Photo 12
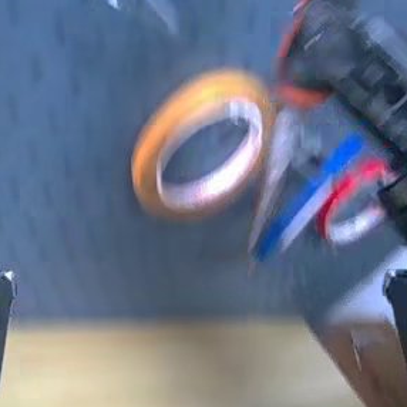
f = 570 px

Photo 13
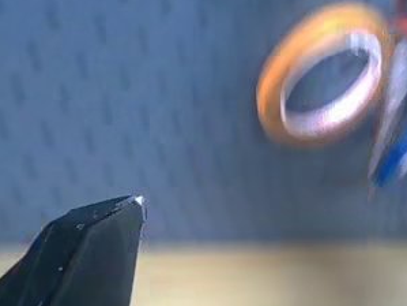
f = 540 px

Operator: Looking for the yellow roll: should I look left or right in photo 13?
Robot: right
